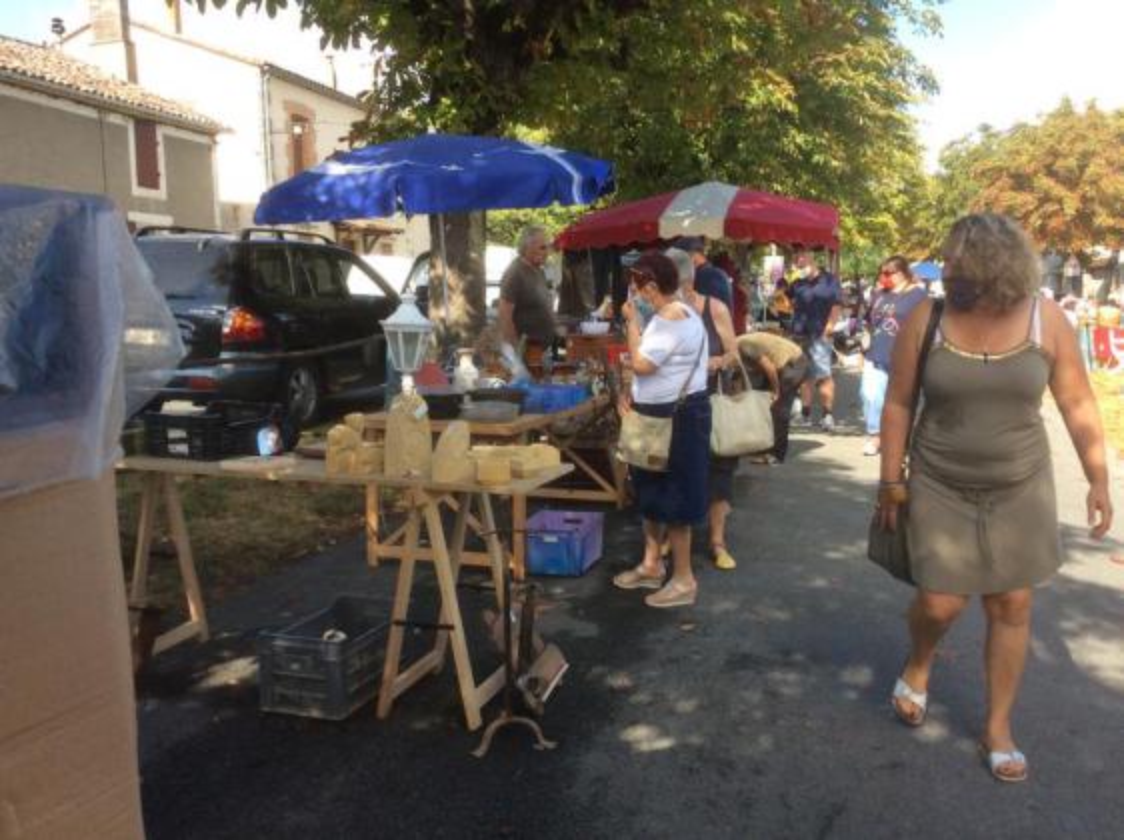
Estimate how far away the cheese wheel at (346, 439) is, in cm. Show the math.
Edge pixels: (326, 438), (361, 438)
Actual span ≈ 13.8 cm
Apparent span = 361 − 326 = 35 px
Focal length ≈ 990 px
Distance = focal length × actual span ÷ apparent span = 990 × 13.8 ÷ 35 = 390.3 cm
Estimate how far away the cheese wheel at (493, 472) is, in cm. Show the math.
Edge pixels: (475, 470), (512, 470)
Actual span ≈ 13.8 cm
Apparent span = 512 − 475 = 37 px
Distance = focal length × actual span ÷ apparent span = 990 × 13.8 ÷ 37 = 369.2 cm
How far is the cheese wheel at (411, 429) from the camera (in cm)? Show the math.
Edge pixels: (408, 392), (408, 477)
Actual span ≈ 32.3 cm
Apparent span = 477 − 392 = 85 px
Distance = focal length × actual span ÷ apparent span = 990 × 32.3 ÷ 85 = 376.2 cm
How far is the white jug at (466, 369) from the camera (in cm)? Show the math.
Edge pixels: (465, 348), (465, 391)
Actual span ≈ 26.3 cm
Apparent span = 391 − 348 = 43 px
Distance = focal length × actual span ÷ apparent span = 990 × 26.3 ÷ 43 = 605.5 cm
